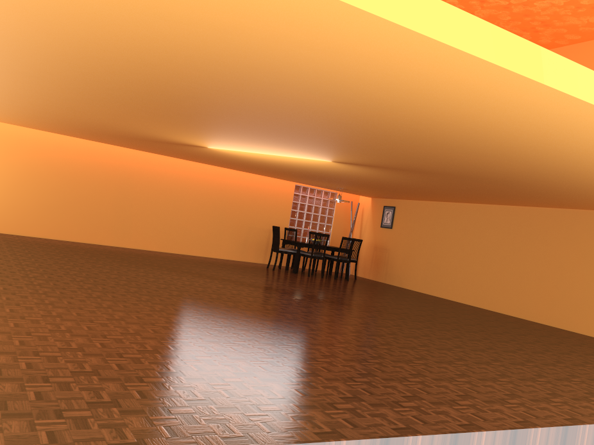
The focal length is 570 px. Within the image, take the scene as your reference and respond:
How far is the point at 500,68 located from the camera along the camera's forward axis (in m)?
2.65

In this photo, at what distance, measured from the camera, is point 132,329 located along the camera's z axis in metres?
3.76

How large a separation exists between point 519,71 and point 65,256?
245 inches

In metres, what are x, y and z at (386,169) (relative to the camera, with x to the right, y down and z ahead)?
(1.10, -0.65, 7.03)

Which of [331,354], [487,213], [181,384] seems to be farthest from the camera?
[487,213]

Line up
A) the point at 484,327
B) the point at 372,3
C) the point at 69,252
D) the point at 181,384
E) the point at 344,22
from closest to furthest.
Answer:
1. the point at 372,3
2. the point at 344,22
3. the point at 181,384
4. the point at 484,327
5. the point at 69,252

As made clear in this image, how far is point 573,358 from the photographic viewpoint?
216 inches

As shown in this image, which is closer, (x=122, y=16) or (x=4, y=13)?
(x=122, y=16)

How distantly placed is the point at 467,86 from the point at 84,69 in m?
2.66

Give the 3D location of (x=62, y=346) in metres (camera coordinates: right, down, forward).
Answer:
(-1.27, 0.67, 3.07)

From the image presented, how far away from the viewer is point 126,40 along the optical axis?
3.16 meters

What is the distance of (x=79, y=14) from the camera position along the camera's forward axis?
283cm

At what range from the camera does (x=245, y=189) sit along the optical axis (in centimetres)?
1122

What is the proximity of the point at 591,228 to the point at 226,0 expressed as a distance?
281 inches

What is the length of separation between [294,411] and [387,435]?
427 mm

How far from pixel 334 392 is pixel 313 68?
1.76 m

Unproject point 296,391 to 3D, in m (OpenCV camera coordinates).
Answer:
(0.00, 0.87, 2.93)

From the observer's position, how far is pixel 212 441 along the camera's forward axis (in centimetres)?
211

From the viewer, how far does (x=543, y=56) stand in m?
2.76

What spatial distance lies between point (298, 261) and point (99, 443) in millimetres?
8589

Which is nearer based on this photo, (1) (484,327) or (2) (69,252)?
(1) (484,327)

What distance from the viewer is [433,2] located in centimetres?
240

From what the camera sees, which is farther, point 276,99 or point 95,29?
point 276,99
